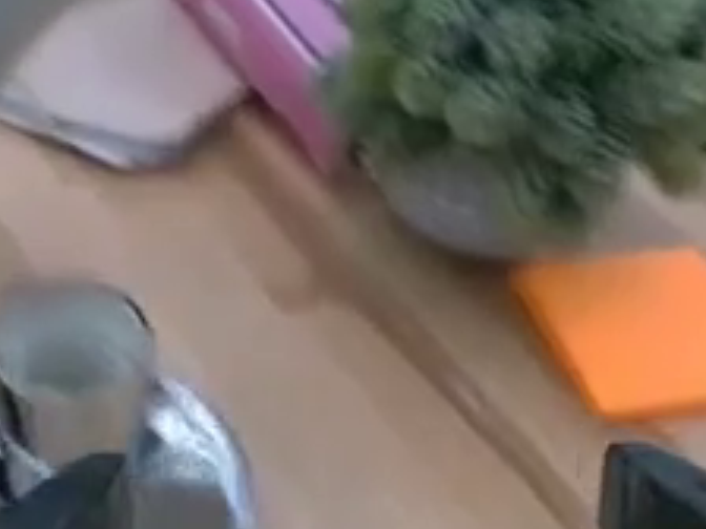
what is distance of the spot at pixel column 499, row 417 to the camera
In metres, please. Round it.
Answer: Somewhere near 0.34m.
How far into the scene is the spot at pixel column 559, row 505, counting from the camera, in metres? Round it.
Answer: Around 0.32m.
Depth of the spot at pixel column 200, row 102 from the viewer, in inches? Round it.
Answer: 17in or so.
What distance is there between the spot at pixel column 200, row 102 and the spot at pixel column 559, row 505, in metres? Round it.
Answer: 0.23m or so.
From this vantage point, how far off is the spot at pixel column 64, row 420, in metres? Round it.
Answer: Depth: 0.24m.
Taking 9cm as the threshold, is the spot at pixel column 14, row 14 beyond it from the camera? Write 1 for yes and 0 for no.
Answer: 1
